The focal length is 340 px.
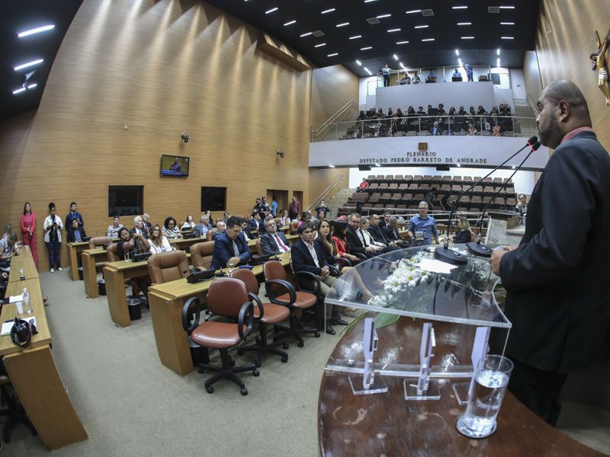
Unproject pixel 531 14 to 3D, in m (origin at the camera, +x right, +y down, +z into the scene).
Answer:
(8.43, -7.95, 12.51)

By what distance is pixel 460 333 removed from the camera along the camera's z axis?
4.81 feet

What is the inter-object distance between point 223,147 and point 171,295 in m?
9.84

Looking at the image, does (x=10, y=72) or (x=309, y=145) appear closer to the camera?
(x=10, y=72)

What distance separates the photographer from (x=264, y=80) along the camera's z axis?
45.7 feet

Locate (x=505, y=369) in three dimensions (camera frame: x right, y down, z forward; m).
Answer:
(0.58, 0.41, 0.98)

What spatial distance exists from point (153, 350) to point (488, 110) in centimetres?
1911

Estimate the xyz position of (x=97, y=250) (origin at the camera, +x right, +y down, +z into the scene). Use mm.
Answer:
(-3757, 407, 6086)

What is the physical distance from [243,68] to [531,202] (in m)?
13.7

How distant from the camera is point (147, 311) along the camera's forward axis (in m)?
5.21

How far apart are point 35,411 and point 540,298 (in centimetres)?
306

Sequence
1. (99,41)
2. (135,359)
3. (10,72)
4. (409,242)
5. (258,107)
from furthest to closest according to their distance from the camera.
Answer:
(258,107), (99,41), (409,242), (10,72), (135,359)

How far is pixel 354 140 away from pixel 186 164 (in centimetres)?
782

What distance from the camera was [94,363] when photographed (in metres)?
3.59

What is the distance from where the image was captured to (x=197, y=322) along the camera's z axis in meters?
3.34

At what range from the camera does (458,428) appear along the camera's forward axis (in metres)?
0.94

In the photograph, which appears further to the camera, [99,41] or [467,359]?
[99,41]

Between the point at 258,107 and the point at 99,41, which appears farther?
the point at 258,107

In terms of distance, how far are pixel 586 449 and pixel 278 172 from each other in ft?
47.0

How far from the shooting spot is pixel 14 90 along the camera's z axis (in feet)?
20.2

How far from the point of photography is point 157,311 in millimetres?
3471

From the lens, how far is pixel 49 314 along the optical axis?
5.06 meters

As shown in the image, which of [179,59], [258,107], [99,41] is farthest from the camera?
[258,107]
